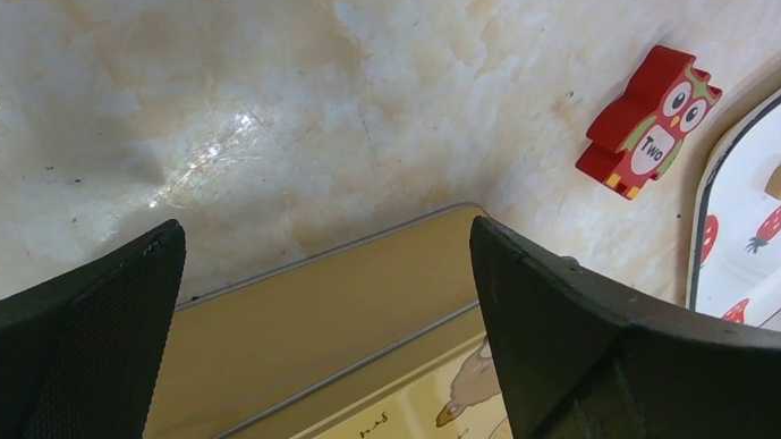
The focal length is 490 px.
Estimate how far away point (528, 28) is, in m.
0.195
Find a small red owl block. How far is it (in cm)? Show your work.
Location: (638, 132)
Edge pixels: (600, 182), (693, 66)
Apparent span = sqrt((693 - 600)^2 + (182 - 66)^2) = 149 px
Real span: about 6.6 cm
Distance from the camera = focal length * real span / apparent span = 490 * 6.6 / 149 = 21.7 cm
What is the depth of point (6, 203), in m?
0.143
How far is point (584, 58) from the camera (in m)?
0.217
